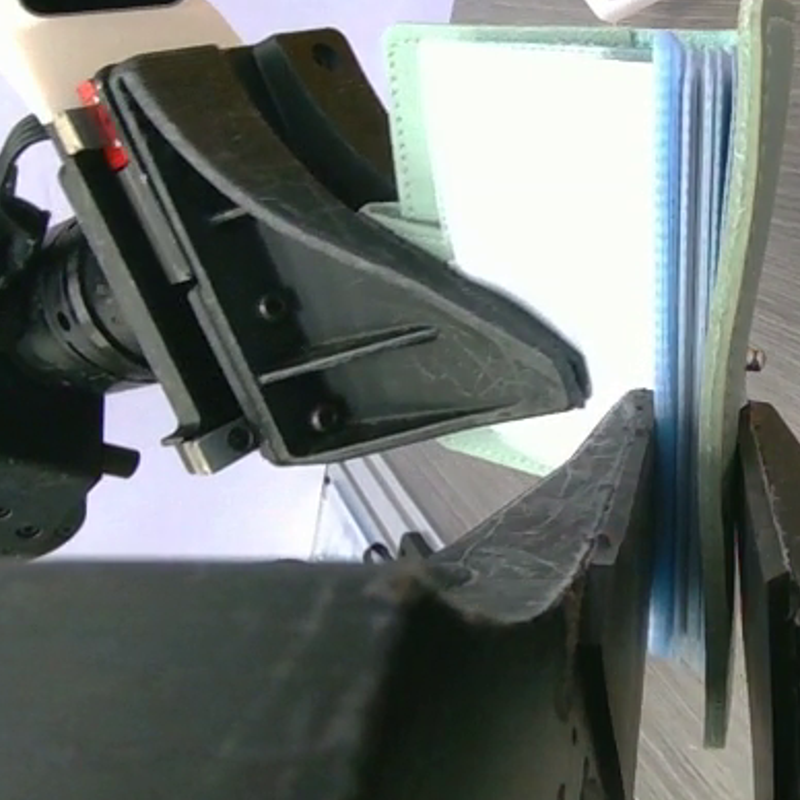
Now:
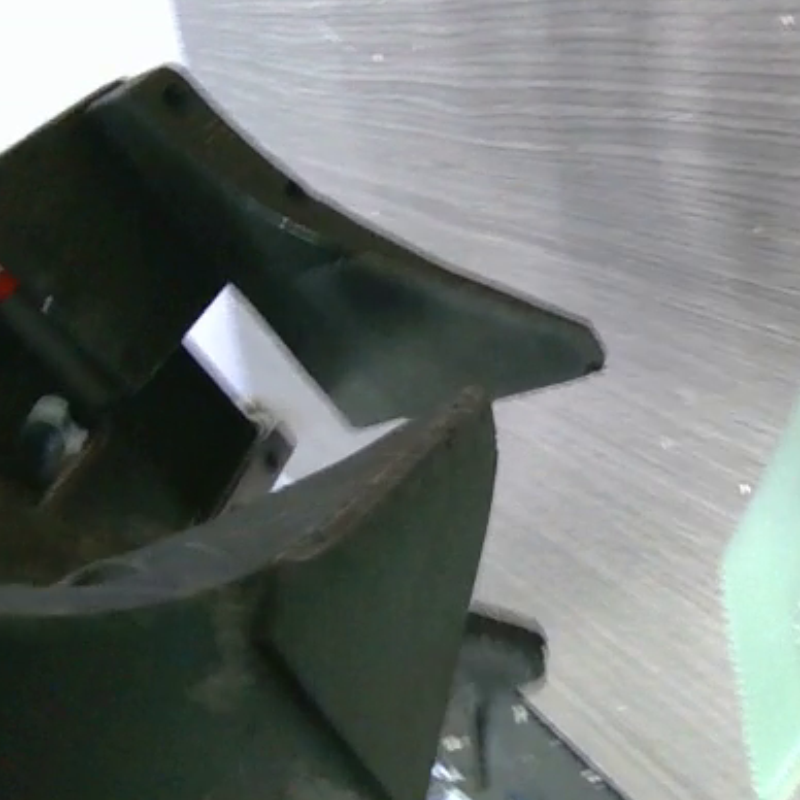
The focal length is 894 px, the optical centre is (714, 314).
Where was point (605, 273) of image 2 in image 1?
out of view
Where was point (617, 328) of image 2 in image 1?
out of view
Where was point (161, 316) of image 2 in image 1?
moved
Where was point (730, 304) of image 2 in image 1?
out of view
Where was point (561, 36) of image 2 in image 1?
out of view
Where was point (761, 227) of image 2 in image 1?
out of view
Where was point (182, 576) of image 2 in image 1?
on the gripper
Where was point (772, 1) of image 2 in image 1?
out of view
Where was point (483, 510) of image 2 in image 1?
on the gripper
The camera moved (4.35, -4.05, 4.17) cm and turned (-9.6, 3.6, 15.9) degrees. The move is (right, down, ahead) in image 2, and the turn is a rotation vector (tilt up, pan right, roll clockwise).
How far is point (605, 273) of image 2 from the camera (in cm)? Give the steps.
Same point in image 1: out of view, so can't triangulate
Depth ≈ 28.8 cm
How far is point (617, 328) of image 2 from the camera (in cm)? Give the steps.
Same point in image 1: out of view, so can't triangulate
Depth ≈ 29.0 cm
